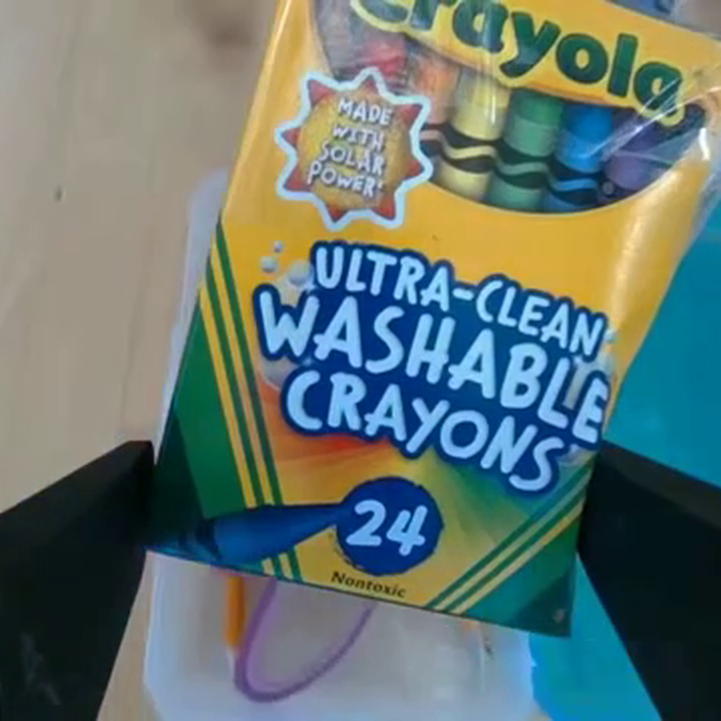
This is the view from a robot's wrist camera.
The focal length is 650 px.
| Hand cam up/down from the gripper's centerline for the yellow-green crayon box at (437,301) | up |
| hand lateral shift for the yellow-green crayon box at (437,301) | right: 0.3 inches |
